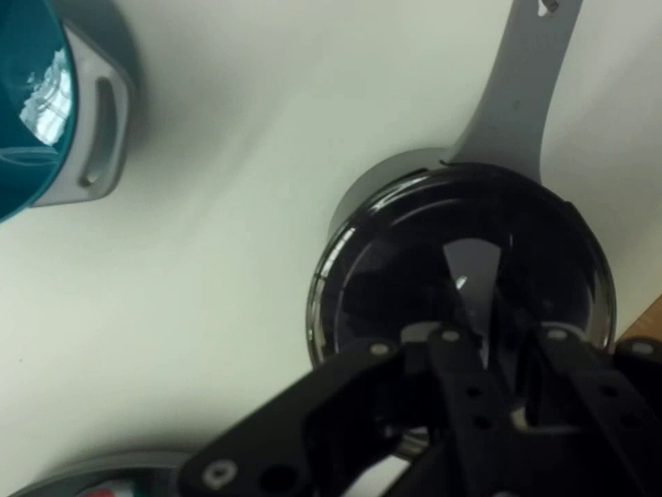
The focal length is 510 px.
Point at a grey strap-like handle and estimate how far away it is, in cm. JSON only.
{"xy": [87, 178], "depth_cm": 18.1}
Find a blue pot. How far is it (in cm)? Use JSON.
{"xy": [32, 90], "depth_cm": 23.4}
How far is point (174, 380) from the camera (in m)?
0.291
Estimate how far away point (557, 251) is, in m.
0.187
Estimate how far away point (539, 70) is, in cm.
18.6
